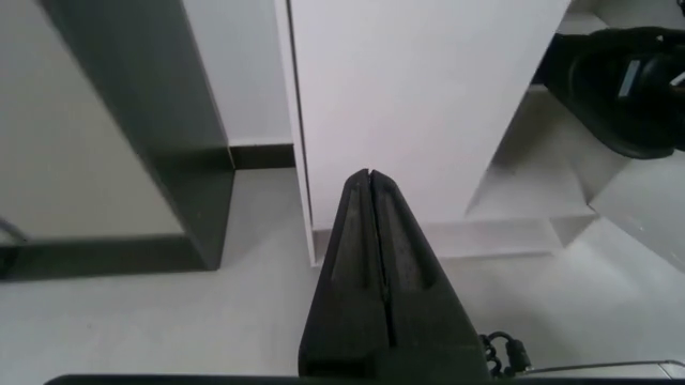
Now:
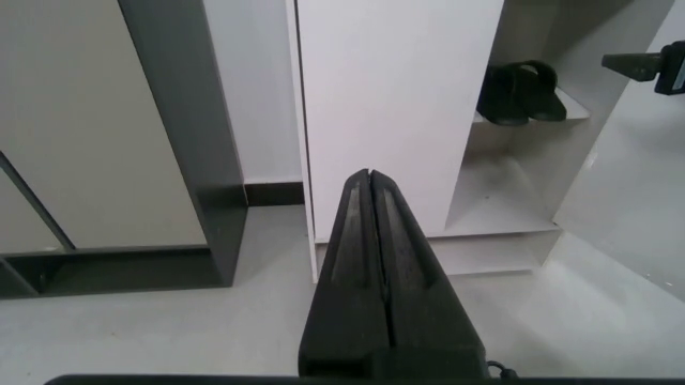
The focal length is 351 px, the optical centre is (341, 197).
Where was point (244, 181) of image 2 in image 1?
[229, 143]
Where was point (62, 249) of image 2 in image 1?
[12, 241]
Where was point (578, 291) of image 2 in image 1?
[602, 276]
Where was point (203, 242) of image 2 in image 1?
[179, 230]
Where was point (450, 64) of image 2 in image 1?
[506, 20]
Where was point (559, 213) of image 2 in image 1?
[597, 199]
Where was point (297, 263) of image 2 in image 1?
[292, 241]
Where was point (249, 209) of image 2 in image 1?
[237, 172]
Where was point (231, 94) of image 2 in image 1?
[205, 39]
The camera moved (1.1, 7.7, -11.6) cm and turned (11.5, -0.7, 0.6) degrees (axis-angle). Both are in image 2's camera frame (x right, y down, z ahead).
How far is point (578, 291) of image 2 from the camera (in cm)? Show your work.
Same point in image 1: (602, 276)
Lens distortion: small
Corrected for the turn = (602, 276) rotated by (-11.5, 0.7, -0.6) degrees = (628, 353)
Disparity in y = 353 - 291 = 62 px
Pixels from centre = 353 - 197 = 156 px
Depth = (focal length * move down - pixels from centre * move ahead) / disparity = (351 * 7.7 - 156 * (-11.6)) / 62 = (2702.7 - (-1809.6)) / 62 = 4512.3 / 62 = 72.8 cm
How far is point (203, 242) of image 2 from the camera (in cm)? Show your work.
Same point in image 1: (179, 230)
Lens distortion: small
Corrected for the turn = (179, 230) rotated by (-11.5, 0.7, -0.6) degrees = (178, 305)
Disparity in y = 305 - 242 = 63 px
Pixels from centre = 305 - 197 = 108 px
Depth = (focal length * move down - pixels from centre * move ahead) / disparity = (351 * 7.7 - 108 * (-11.6)) / 63 = (2702.7 - (-1252.8)) / 63 = 3955.5 / 63 = 62.8 cm
